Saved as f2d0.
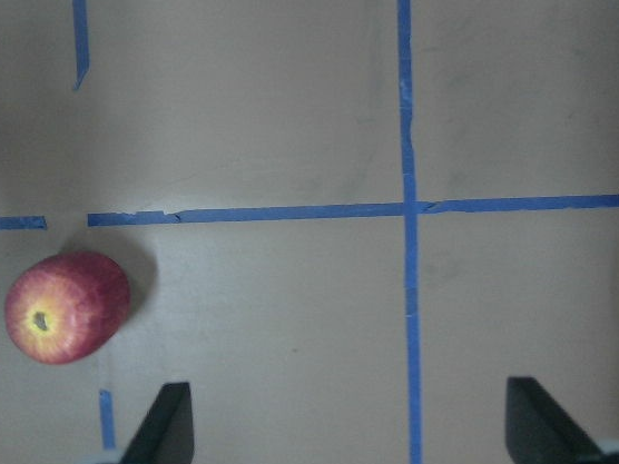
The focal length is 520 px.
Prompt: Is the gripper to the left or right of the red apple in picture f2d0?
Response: Right

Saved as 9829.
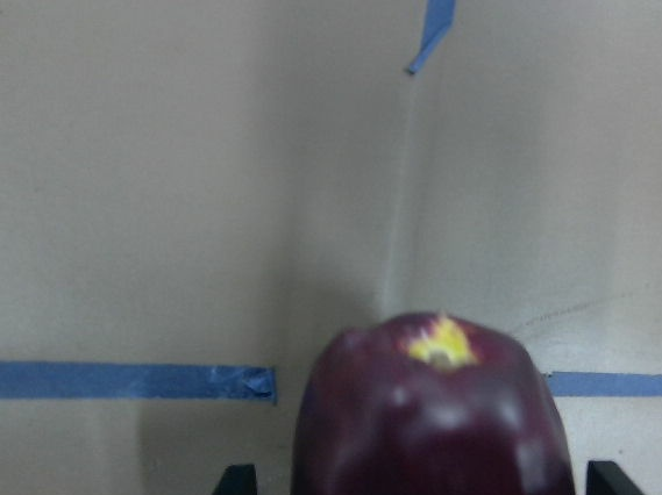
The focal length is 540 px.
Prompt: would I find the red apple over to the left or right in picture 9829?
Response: Right

